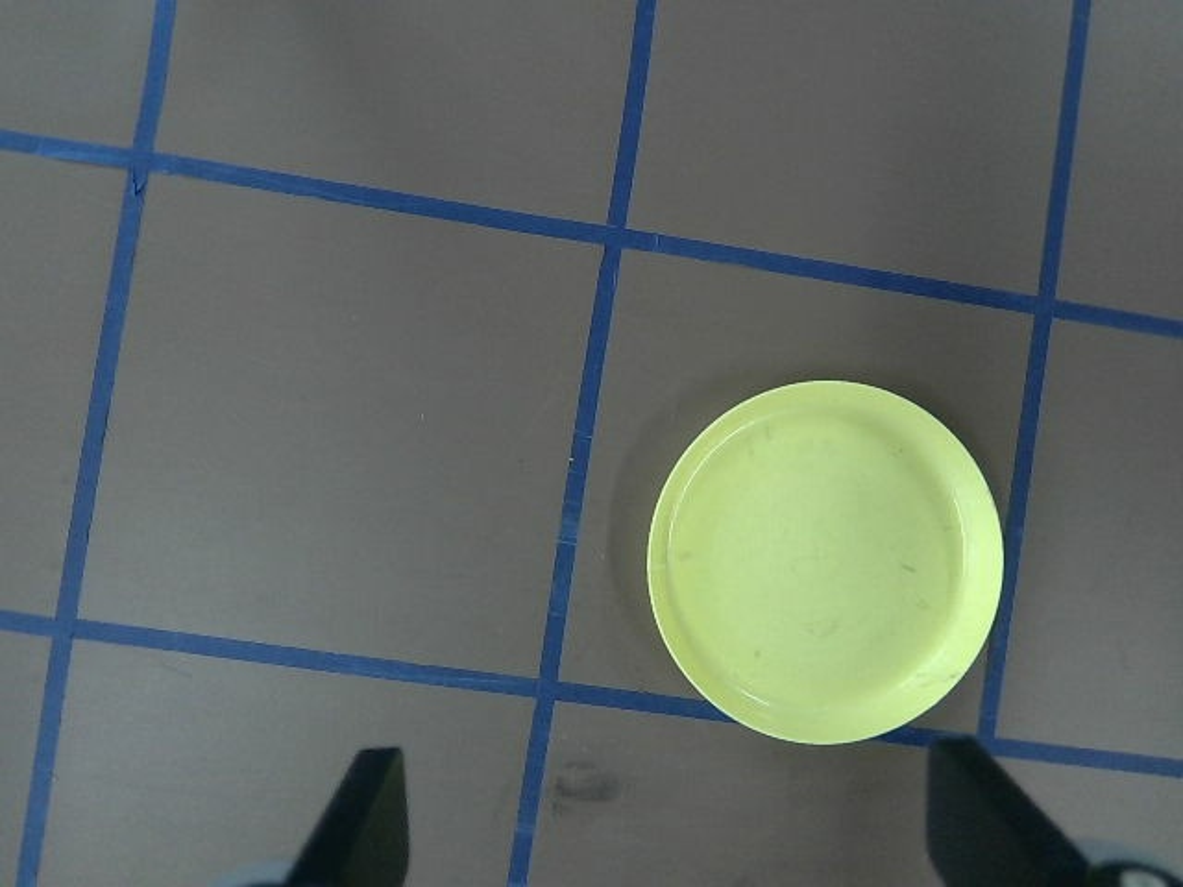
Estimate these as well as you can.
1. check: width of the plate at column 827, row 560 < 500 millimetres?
yes
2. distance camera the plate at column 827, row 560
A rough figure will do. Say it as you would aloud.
four hundred forty-eight millimetres
